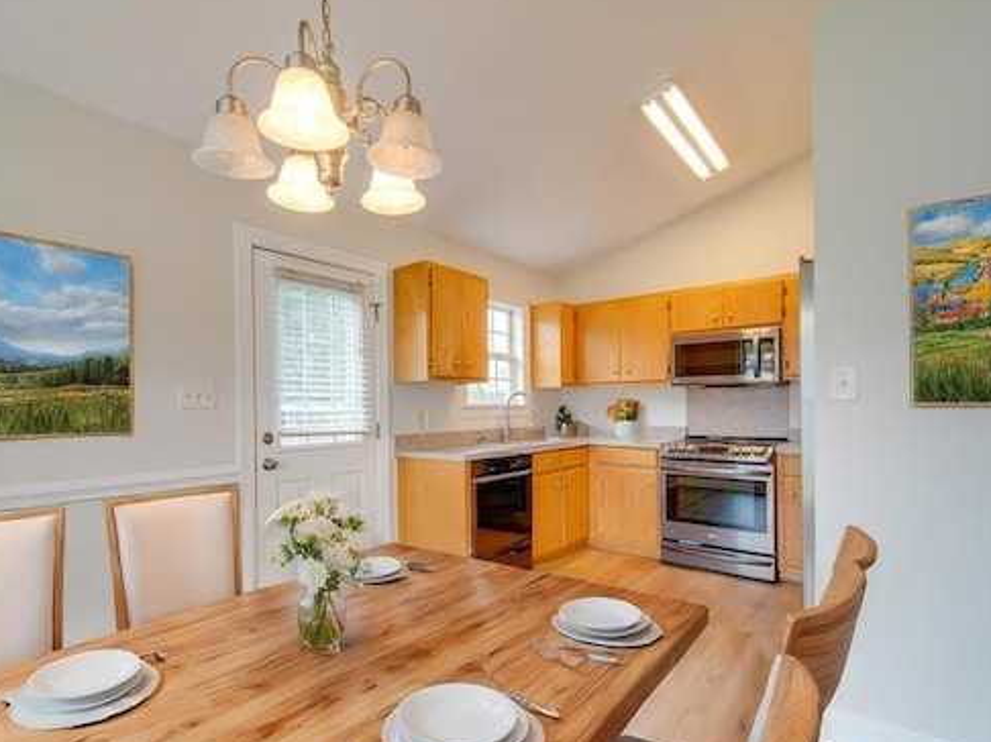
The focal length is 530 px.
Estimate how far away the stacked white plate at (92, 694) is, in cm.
97.5
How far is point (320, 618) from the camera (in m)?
1.16
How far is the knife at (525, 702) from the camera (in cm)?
93.6
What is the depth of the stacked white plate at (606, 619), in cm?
124.3
